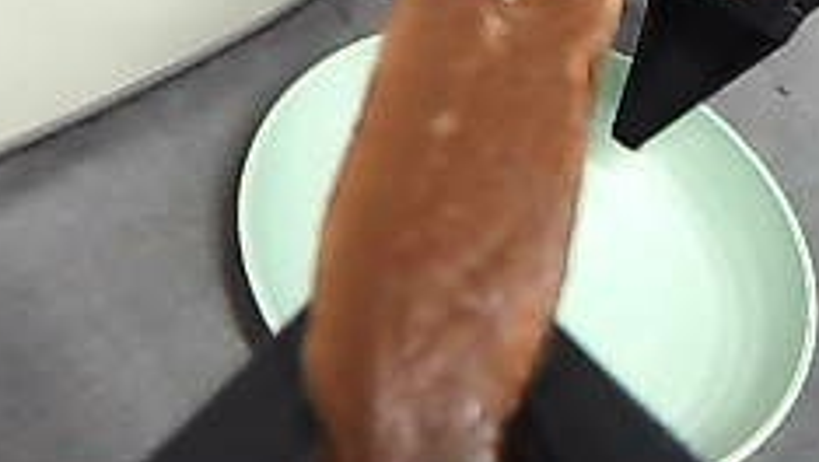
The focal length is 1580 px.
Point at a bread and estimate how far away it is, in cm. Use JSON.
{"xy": [467, 180], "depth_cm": 10.3}
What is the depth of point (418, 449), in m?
0.10
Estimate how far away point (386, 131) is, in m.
0.11
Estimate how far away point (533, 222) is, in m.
0.10
